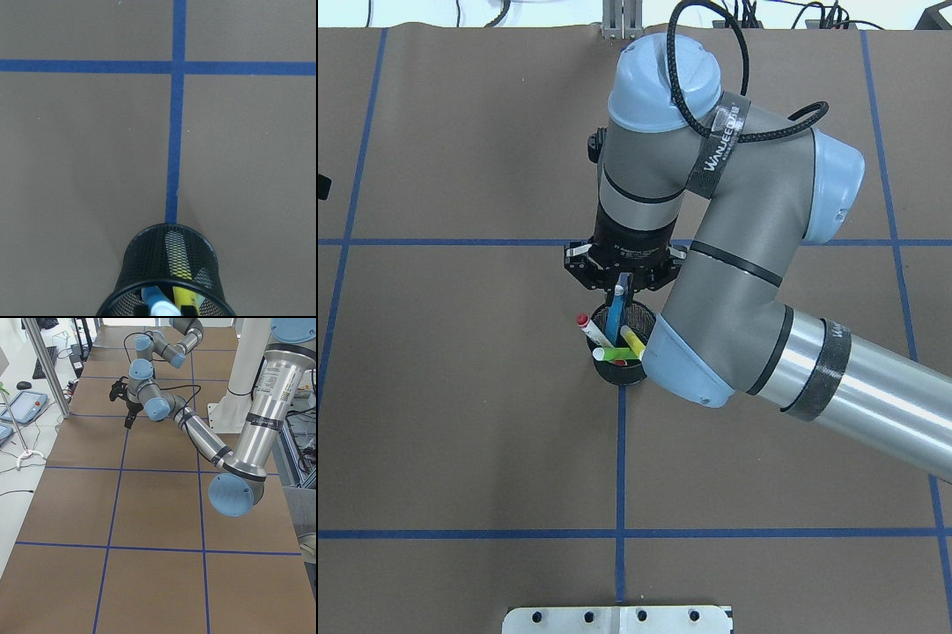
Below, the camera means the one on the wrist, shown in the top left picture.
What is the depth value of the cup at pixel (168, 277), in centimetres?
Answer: 18.9
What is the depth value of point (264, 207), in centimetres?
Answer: 25.7
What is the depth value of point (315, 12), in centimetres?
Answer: 23.2
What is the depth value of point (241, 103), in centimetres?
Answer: 24.5
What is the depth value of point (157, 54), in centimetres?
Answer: 24.3
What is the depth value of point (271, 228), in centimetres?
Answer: 25.9
